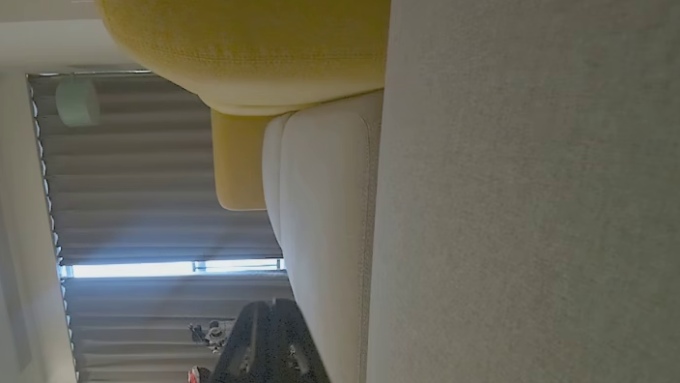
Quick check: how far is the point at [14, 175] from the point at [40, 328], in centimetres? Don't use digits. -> one hundred thirty-two centimetres
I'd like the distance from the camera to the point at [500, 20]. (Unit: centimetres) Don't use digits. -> twenty-four centimetres
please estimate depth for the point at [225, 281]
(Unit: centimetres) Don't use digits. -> three hundred ninety-three centimetres
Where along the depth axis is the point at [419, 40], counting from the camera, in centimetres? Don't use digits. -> thirty-four centimetres
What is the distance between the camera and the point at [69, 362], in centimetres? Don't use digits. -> three hundred seventy-five centimetres
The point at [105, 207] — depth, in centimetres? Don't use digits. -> three hundred sixty-eight centimetres
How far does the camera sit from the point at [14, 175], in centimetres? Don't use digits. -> three hundred forty-eight centimetres
